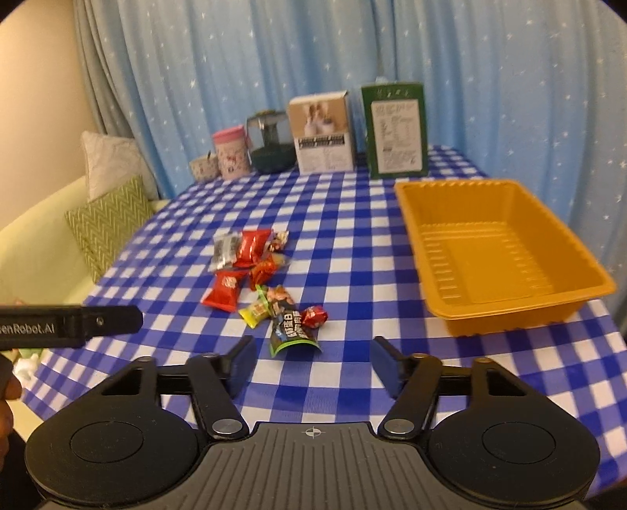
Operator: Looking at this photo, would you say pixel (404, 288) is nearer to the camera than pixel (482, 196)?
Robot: Yes
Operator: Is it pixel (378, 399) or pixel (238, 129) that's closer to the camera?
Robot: pixel (378, 399)
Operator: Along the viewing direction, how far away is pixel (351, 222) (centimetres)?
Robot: 47.4
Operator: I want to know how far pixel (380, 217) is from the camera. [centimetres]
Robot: 47.1
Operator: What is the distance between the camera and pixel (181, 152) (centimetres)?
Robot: 123.2
